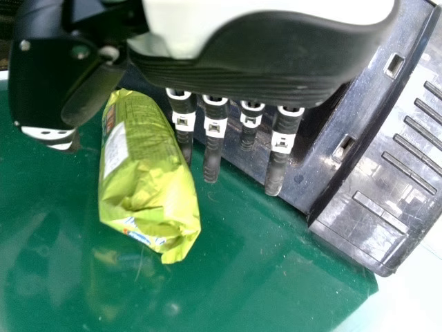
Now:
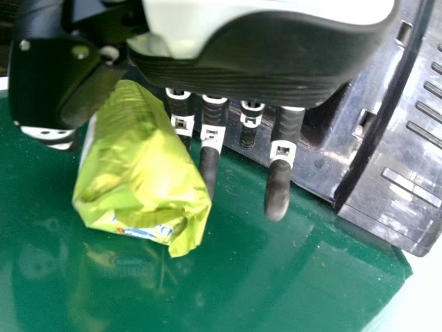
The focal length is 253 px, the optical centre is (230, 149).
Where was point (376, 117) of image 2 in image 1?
[356, 143]
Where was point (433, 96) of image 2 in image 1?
[412, 130]
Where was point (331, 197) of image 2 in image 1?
[307, 211]
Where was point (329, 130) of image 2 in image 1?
[311, 149]
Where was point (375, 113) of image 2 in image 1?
[356, 138]
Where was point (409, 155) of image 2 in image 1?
[382, 183]
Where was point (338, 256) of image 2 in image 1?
[301, 267]
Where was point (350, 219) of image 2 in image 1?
[320, 234]
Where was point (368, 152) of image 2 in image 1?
[344, 174]
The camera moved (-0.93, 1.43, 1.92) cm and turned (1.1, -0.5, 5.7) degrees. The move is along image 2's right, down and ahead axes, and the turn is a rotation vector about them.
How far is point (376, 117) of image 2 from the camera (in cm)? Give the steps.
Same point in image 1: (356, 143)
Lens distortion: too large to triangulate
Depth ≈ 19.9 cm
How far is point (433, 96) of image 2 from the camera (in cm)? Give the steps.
Same point in image 1: (412, 130)
Lens distortion: too large to triangulate
Depth ≈ 15.4 cm
